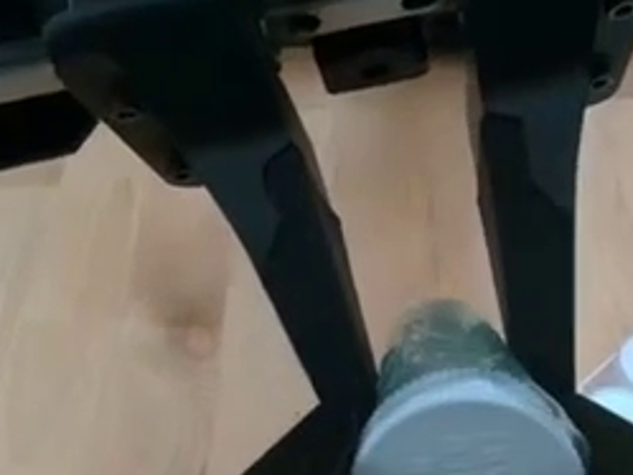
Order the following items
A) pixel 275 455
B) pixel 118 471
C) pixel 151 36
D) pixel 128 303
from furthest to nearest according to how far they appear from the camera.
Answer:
pixel 128 303
pixel 118 471
pixel 151 36
pixel 275 455

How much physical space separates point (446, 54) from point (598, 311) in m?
0.197

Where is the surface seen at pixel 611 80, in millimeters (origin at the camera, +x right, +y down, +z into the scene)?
(54, -29, 150)

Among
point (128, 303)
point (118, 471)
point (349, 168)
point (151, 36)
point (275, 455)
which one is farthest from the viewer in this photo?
point (349, 168)

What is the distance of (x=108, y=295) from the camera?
382 millimetres

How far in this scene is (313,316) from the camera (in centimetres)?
12.0

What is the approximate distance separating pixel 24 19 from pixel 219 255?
25.0 centimetres

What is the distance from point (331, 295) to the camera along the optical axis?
120 mm

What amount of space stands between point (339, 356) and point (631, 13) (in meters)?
0.072

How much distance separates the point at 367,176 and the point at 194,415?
153mm

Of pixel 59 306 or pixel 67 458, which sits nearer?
pixel 67 458

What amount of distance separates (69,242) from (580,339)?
0.242 metres

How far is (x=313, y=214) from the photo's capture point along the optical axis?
0.400 ft

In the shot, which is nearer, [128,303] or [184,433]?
[184,433]

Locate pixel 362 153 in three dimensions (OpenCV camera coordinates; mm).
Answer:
(25, -43, 432)

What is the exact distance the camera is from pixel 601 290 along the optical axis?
0.357m

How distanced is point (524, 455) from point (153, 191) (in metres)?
0.360

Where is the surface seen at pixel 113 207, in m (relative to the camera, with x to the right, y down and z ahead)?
(-0.099, -0.014, 0.421)

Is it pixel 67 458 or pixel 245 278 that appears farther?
pixel 245 278

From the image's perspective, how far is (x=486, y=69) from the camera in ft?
0.392

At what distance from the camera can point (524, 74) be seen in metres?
0.119

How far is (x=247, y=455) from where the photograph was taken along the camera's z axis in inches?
12.56

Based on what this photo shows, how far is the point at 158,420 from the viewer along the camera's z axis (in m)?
0.334
